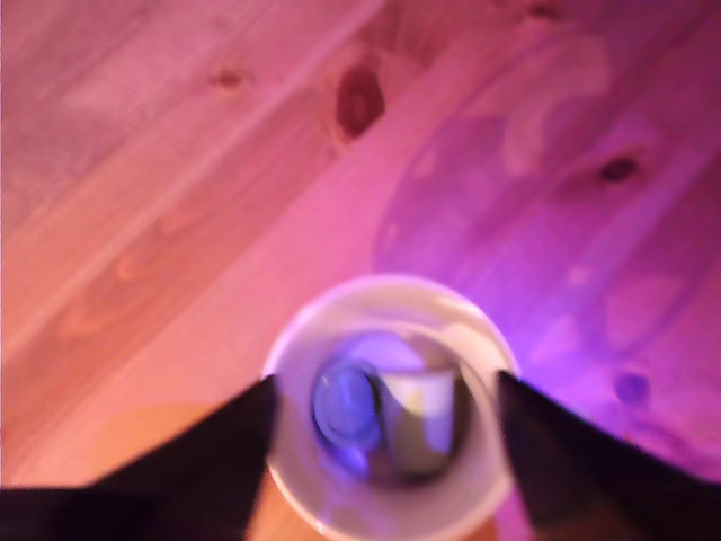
Question: Can you tell how far pixel [180, 147] is from the camera (centimetres)? Answer in a sentence.
Answer: The z-distance from the camera to pixel [180, 147] is 27.2cm.

Question: How far do you reckon pixel [515, 186] is from pixel [95, 263] (centimetres)? Answer in a sentence.
Answer: The direct distance between pixel [515, 186] and pixel [95, 263] works out to 21.3cm.

Question: How far into the scene is pixel [337, 327], counting from the camera (centimetres)? Answer in a sentence.
Answer: The estimated depth of pixel [337, 327] from the camera is 18.9cm.

Question: Looking at this photo, what's the depth of pixel [35, 141] (centimetres)? Answer in a sentence.
Answer: From the lens, pixel [35, 141] is about 27.8cm away.

Question: Let me know whether pixel [515, 186] is farther from the camera than 15cm.
Answer: Yes.

